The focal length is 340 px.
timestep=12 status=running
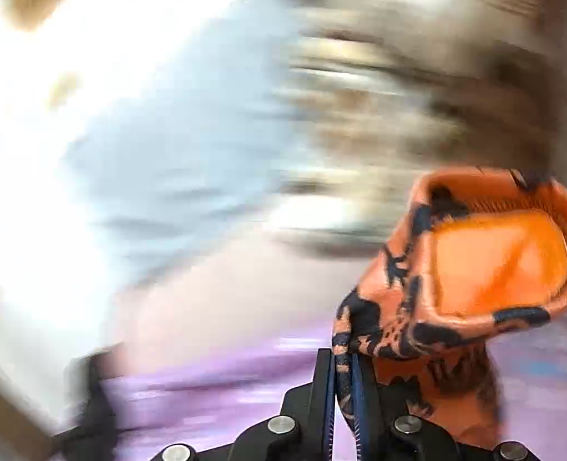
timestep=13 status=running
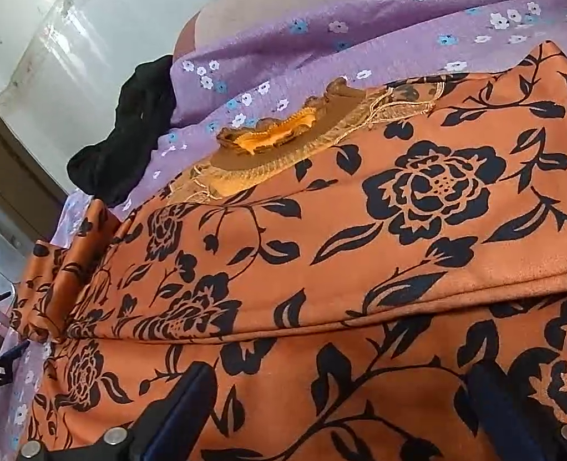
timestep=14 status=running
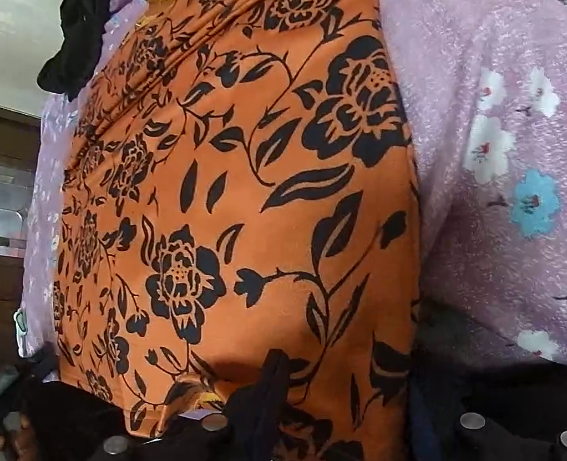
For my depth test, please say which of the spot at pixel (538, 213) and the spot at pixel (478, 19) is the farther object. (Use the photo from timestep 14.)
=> the spot at pixel (478, 19)
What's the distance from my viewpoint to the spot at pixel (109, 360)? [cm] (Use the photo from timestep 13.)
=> approximately 21.5 centimeters
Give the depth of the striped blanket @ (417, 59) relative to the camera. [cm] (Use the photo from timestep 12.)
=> approximately 34.5 centimeters
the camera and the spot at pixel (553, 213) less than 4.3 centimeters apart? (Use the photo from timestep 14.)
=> no
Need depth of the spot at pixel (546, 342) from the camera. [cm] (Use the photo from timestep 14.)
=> approximately 9.1 centimeters
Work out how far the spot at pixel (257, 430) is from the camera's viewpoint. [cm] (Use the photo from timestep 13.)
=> approximately 12.1 centimeters
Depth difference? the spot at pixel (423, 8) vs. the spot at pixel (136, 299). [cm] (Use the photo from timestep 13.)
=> approximately 10.1 centimeters
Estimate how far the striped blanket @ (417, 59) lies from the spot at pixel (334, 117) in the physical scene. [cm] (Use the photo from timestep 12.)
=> approximately 13.5 centimeters
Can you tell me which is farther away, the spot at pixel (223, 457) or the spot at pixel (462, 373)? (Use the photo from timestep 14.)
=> the spot at pixel (462, 373)
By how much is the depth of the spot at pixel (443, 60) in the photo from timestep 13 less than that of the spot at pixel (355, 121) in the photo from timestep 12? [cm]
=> 13.9 centimeters
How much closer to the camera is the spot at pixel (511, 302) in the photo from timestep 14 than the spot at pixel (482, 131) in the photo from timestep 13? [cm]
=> 6.2 centimeters
